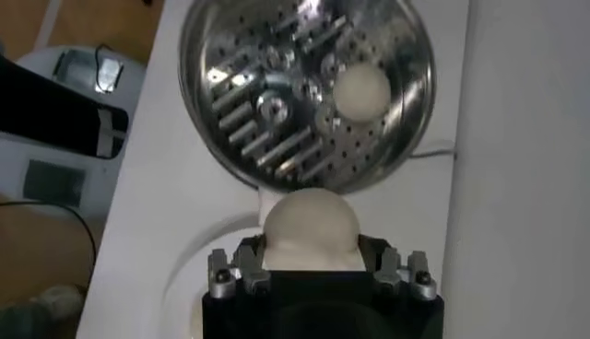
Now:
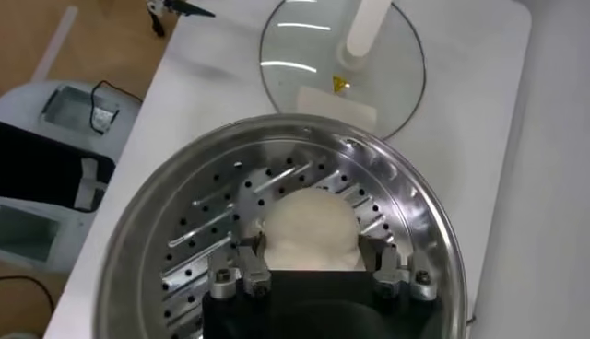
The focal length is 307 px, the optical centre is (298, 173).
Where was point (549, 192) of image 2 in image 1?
[505, 41]
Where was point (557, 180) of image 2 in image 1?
[509, 29]
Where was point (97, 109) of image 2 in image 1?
[101, 70]
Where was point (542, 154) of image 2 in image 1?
[498, 17]
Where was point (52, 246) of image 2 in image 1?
[80, 194]
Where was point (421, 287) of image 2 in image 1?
on the gripper
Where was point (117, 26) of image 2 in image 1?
out of view
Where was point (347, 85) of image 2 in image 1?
out of view
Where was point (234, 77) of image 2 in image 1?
out of view
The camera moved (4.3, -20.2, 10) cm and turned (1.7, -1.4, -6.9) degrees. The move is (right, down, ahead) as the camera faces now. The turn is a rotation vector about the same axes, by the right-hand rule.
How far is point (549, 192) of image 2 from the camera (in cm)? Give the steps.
Match in image 1: (505, 41)
Lens distortion: small
With the camera's turn undone = (505, 41) rotated by (-1.7, 1.4, 6.9) degrees = (528, 76)
Shift in y = 76 - 192 = -116 px
Pixels from centre = 76 - 173 = -97 px
Depth = (focal length × move down - pixels from centre × move ahead) / shift = (307 × (-20.2) - (-97) × 10) / (-116) = (-6201.4 - (-970)) / (-116) = -5231.4 / (-116) = 45.1 cm
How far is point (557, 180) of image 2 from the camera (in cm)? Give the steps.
Match in image 1: (509, 29)
Lens distortion: small
With the camera's turn undone = (509, 29) rotated by (-1.7, 1.4, 6.9) degrees = (533, 64)
Shift in y = 64 - 180 = -116 px
Pixels from centre = 64 - 173 = -109 px
Depth = (focal length × move down - pixels from centre × move ahead) / shift = (307 × (-20.2) - (-109) × 10) / (-116) = (-6201.4 - (-1090)) / (-116) = -5111.4 / (-116) = 44.1 cm
